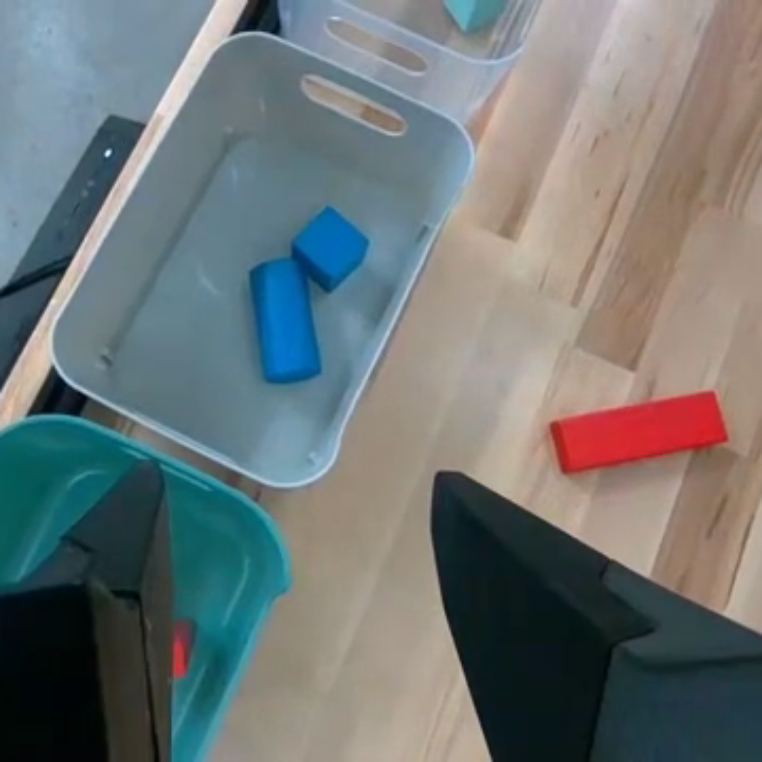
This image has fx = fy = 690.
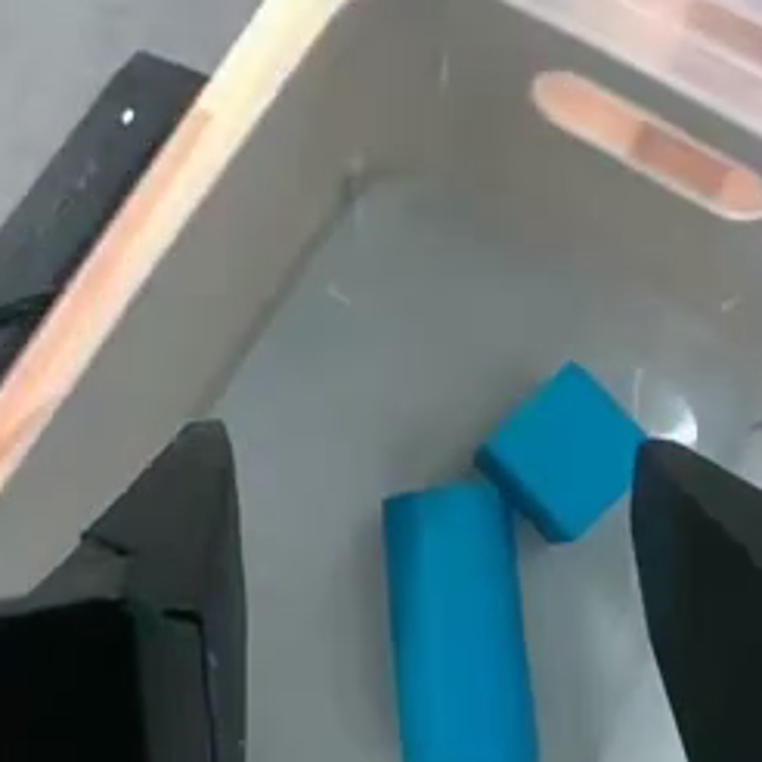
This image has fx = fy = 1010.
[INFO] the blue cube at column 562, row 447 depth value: 23 centimeters
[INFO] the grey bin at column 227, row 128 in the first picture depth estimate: 39 centimeters
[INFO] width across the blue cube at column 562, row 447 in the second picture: 3 centimeters
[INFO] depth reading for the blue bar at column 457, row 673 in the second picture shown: 21 centimeters
